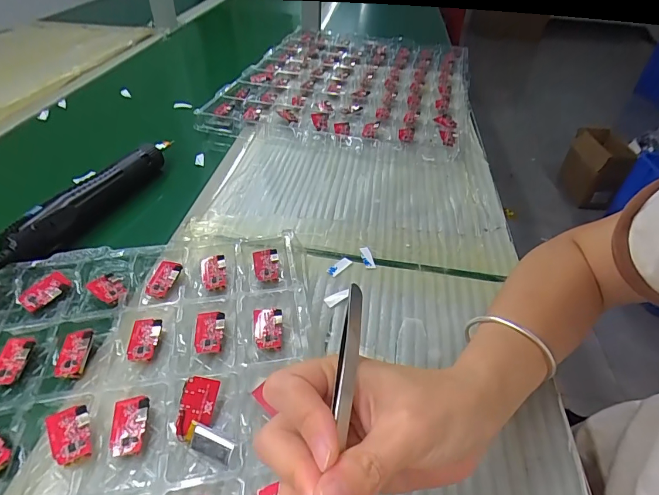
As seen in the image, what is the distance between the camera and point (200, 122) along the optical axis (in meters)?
0.582

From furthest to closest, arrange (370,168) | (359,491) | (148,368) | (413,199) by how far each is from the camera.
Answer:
(370,168) > (413,199) > (148,368) > (359,491)

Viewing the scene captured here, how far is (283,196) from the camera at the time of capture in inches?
17.99

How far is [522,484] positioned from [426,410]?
13.3cm

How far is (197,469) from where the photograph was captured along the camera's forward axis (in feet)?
0.791

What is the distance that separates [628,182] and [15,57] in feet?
6.167

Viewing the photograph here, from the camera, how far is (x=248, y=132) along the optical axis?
56.6 centimetres

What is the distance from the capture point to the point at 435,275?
1.223ft

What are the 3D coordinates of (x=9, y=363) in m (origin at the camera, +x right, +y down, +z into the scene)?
(-0.224, 0.082, 0.284)

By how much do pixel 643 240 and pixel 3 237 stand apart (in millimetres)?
479

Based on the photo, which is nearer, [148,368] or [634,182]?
[148,368]

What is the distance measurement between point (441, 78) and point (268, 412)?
26.64 inches

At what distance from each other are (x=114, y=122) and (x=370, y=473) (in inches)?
29.05

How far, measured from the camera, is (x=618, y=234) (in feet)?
0.855

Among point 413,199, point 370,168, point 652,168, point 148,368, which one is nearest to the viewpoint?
point 148,368

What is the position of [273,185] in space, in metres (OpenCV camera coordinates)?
(-0.066, -0.074, 0.480)

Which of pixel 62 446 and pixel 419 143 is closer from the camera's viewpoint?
pixel 62 446

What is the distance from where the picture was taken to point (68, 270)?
0.356m

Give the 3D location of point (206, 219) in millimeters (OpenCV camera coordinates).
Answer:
(-128, -30, 420)

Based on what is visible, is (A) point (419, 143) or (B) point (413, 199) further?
(A) point (419, 143)

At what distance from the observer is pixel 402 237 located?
414 mm

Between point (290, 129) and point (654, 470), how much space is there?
0.498 metres

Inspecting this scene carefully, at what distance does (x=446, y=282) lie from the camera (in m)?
0.368
